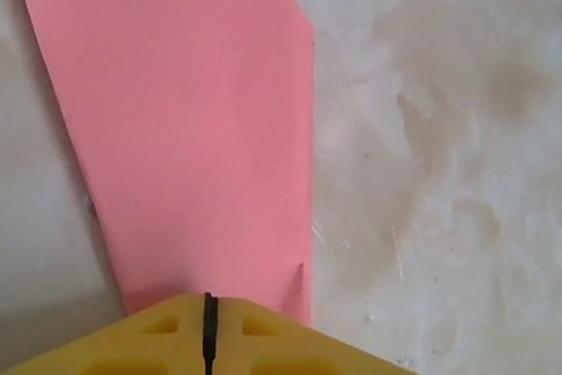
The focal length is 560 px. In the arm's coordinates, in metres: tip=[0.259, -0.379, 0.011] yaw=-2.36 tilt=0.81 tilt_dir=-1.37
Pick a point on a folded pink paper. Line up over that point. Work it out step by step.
Folded pink paper: pixel (171, 34)
Where the gripper would land: (198, 326)
Offset right in the picture ≈ -0.008 m
Offset up in the picture ≈ 0.050 m
Picture right, in the arm's axes = (cos(yaw), sin(yaw)) = (cos(-2.36), sin(-2.36)) = (-0.710, -0.704)
Picture up, in the arm's axes = (-sin(yaw), cos(yaw)) = (0.704, -0.710)
Move = offset right * picture right + offset up * picture up = -0.008 * (-0.710, -0.704) + 0.050 * (0.704, -0.710) = (0.041, -0.030) m
New position = tip + move = (0.259, -0.379) + (0.041, -0.030) = (0.300, -0.409) m
Length of the move = sqrt(0.041^2 + (-0.030)^2) = 0.051 m
Already lined up (within 0.02 m)? 0.051 >= 0.02, so no
